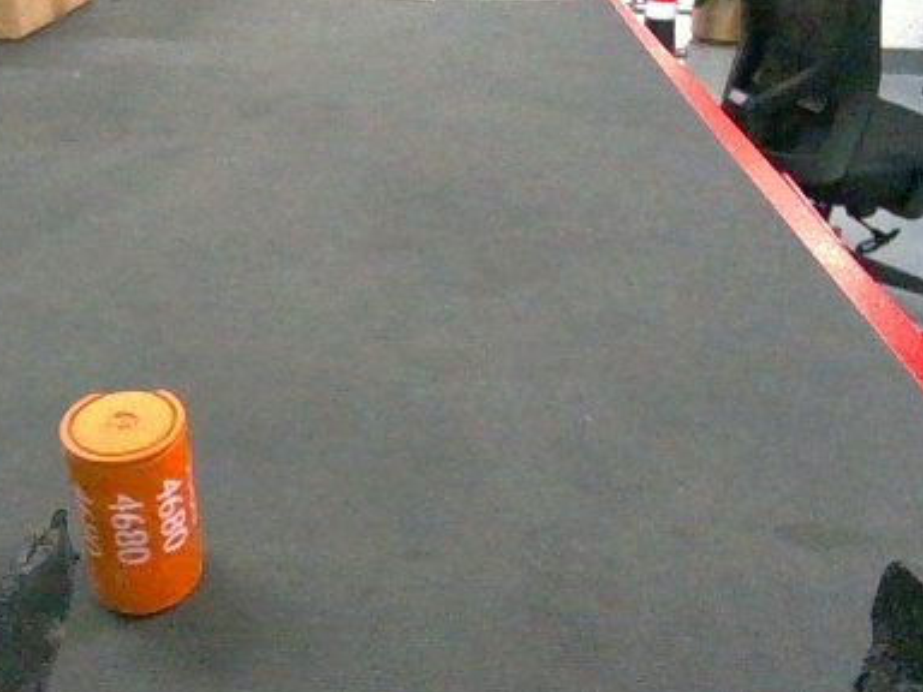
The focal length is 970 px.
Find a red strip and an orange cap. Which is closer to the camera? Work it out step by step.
Red strip: pixel (909, 349), depth ≈ 58.0 cm
Orange cap: pixel (133, 500), depth ≈ 34.9 cm
Compare the depths: 34.9 < 58.0
Closer: orange cap
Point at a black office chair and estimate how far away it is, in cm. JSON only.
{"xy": [832, 13], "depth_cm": 179.5}
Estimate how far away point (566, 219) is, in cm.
73.7
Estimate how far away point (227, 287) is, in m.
0.630
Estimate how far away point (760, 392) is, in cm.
53.3
